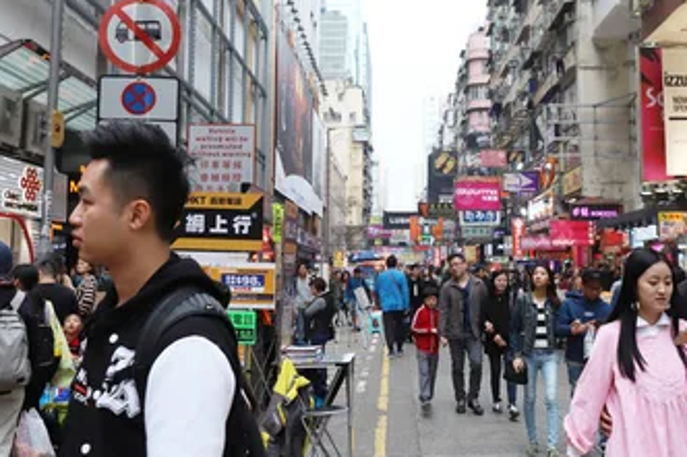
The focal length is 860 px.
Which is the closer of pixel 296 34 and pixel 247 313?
pixel 247 313

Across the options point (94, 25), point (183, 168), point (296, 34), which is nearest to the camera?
point (183, 168)

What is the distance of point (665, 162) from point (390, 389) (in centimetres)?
1858

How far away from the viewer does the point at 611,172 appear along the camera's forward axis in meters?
39.1

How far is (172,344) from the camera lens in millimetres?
1785

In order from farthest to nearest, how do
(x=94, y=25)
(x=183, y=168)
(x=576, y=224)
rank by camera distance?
(x=576, y=224) → (x=94, y=25) → (x=183, y=168)

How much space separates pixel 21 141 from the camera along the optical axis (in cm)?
1615

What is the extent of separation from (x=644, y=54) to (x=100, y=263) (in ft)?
95.5

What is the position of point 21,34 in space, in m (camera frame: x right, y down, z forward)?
(-6.03, -3.68, 16.73)

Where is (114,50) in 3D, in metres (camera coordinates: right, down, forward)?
(-2.44, -1.91, 9.43)

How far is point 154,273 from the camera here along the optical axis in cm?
202

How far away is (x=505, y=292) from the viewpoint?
10.5 meters

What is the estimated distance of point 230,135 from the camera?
29.4 ft

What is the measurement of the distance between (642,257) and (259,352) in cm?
479

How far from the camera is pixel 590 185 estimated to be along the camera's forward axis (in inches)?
1527

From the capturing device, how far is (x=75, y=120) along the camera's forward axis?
2044cm

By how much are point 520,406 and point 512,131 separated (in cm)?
5400

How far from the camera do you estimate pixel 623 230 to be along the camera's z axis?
33.5m

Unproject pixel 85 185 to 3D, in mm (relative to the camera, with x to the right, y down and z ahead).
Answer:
(-580, -101, 2020)

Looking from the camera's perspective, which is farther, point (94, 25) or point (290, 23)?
point (290, 23)

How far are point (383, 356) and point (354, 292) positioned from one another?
6.99 metres

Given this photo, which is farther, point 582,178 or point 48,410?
point 582,178

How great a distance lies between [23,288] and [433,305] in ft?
19.9
